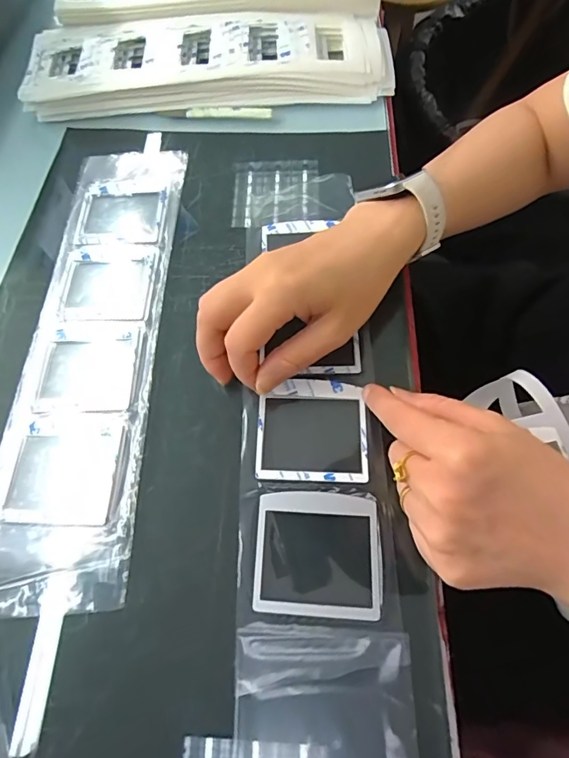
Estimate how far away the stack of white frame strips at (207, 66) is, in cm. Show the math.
Edges: (21, 80), (392, 58)
Actual size ≈ 34.7 cm
Apparent size = sqrt((392 - 21)^2 + (80 - 58)^2) = 372 px
Focal length ≈ 470 px
Distance = focal length * actual size / apparent size = 470 * 34.7 / 372 = 43.8 cm
